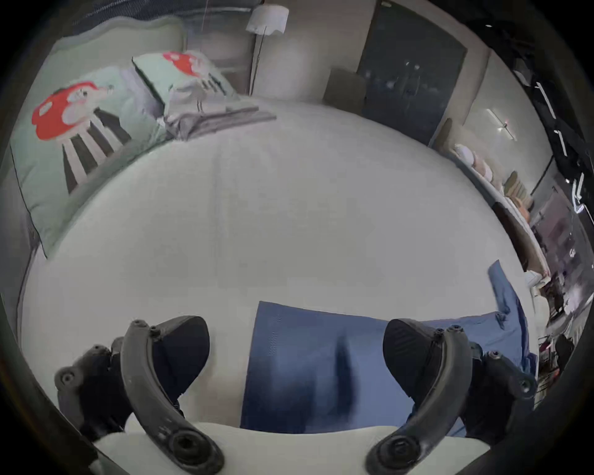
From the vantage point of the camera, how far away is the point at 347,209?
9.92 inches

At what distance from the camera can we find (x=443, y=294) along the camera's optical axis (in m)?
0.186

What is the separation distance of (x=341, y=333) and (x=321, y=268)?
7.0 cm

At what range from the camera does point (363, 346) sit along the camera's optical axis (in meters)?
0.134

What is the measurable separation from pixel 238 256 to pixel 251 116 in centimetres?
48.6

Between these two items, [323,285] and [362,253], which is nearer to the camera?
[323,285]

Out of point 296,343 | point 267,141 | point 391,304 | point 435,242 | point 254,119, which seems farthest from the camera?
point 254,119

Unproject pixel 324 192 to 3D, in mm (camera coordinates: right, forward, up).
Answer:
(43, 269, 71)

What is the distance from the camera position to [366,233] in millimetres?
228

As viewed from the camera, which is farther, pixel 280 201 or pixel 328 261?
pixel 280 201

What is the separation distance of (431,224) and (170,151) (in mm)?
568

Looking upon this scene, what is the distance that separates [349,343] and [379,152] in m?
0.527

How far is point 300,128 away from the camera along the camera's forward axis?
0.458m

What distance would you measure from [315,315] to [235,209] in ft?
0.515

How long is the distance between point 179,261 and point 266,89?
2573 millimetres

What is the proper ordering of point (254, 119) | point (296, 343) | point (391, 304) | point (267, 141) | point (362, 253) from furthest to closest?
point (254, 119)
point (267, 141)
point (362, 253)
point (391, 304)
point (296, 343)

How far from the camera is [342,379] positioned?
0.114m

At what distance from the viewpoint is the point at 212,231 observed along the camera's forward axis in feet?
0.617

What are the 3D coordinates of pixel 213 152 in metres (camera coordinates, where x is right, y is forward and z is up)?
(-0.166, 0.300, 0.169)

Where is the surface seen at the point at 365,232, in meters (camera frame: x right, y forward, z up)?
(0.093, 0.230, 0.007)

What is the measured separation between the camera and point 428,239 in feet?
0.819

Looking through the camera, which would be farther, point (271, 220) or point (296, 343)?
point (271, 220)

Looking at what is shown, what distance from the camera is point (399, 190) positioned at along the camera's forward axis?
33.2cm
